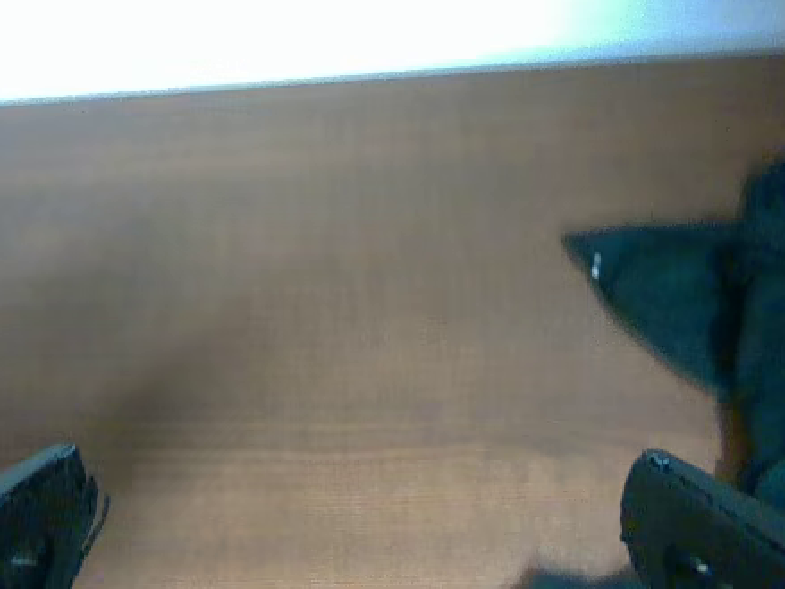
Should you shift left or right to be lined up with the cloth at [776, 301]? right
How far is the cloth in front of your fingers, counting only the direction they point, in m? 0.274
